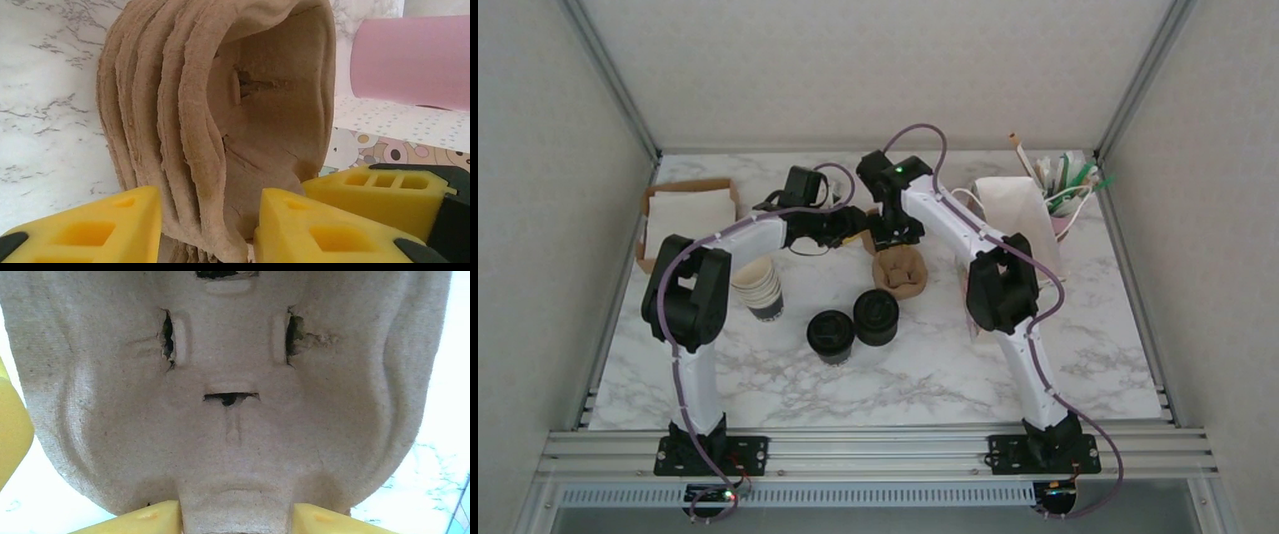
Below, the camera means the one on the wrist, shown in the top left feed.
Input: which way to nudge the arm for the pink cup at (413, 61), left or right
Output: Right.
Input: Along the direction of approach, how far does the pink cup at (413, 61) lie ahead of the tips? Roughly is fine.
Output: 10 in.
